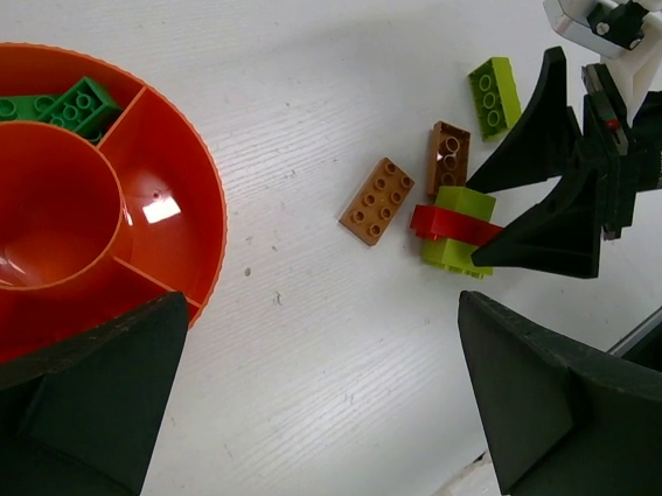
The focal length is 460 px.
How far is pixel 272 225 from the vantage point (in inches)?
12.52

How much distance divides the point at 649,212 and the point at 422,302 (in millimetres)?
305

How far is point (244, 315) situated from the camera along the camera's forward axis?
30.2 centimetres

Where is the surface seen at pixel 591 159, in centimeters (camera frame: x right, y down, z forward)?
(13.6, -4.6, 23.6)

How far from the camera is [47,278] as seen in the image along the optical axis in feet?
0.798

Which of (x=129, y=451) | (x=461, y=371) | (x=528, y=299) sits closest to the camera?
(x=129, y=451)

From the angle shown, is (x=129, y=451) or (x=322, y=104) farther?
(x=322, y=104)

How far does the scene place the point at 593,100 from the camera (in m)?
0.253

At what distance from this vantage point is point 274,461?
0.295 meters

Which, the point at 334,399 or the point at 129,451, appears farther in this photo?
the point at 334,399

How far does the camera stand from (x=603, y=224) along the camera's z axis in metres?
0.264

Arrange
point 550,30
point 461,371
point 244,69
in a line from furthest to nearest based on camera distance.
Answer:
1. point 550,30
2. point 461,371
3. point 244,69

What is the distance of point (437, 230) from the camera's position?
0.328 m

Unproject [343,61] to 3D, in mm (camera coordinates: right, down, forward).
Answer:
(10, -147, 359)

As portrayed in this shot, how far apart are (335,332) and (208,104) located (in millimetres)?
180

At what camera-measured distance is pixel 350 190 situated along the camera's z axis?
345mm

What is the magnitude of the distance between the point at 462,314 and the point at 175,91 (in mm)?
250

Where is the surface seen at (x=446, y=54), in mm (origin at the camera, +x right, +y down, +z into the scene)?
(102, -170, 400)

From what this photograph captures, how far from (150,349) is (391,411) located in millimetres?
246

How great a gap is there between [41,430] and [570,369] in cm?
9.4

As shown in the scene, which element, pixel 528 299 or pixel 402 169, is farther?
pixel 528 299

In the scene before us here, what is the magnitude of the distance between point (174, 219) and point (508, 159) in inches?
9.55

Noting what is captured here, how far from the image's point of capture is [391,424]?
330mm
